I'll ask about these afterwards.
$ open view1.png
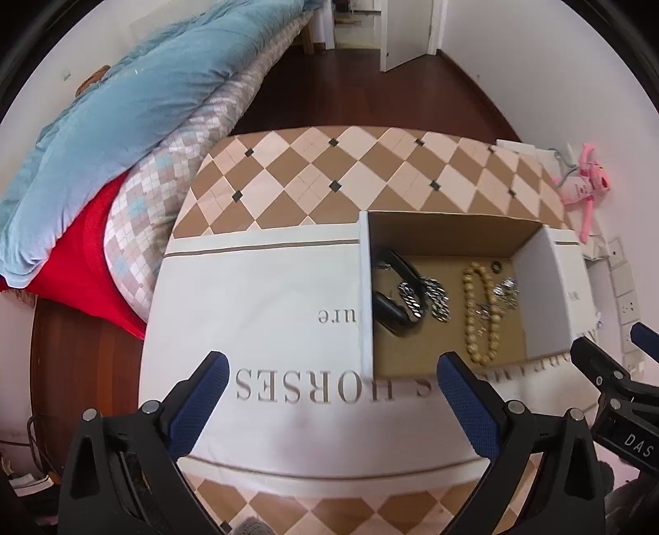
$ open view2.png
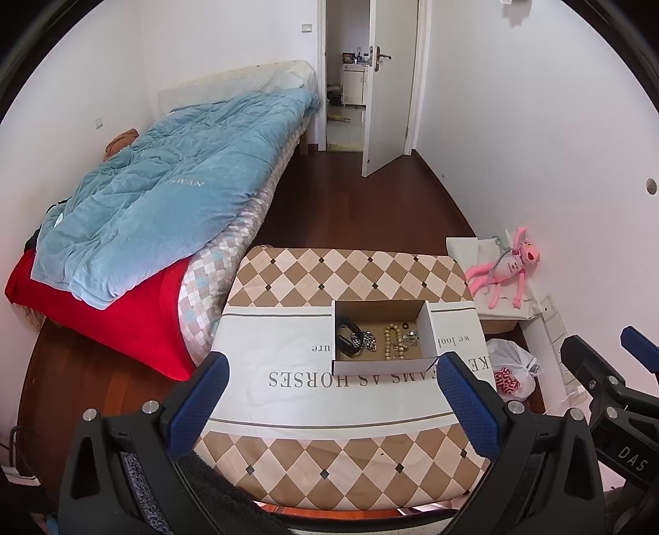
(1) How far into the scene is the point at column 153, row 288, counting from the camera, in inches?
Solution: 19.2 in.
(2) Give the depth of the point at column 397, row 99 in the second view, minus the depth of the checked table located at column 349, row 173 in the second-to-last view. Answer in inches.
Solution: 54.4 in.
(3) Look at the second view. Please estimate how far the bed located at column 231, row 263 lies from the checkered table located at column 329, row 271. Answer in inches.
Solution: 10.6 in.
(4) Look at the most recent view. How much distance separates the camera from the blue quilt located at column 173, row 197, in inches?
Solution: 20.8 in.
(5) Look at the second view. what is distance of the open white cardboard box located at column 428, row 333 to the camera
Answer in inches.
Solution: 17.2 in.
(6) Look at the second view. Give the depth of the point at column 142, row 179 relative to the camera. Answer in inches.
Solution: 29.4 in.
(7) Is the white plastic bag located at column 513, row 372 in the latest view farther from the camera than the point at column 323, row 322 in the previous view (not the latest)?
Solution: Yes.
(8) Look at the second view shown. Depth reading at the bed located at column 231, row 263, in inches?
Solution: 25.3 in.
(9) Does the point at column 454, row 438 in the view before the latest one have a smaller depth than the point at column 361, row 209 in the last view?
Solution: Yes.
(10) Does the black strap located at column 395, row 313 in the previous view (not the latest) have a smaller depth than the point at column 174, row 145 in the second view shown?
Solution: Yes.
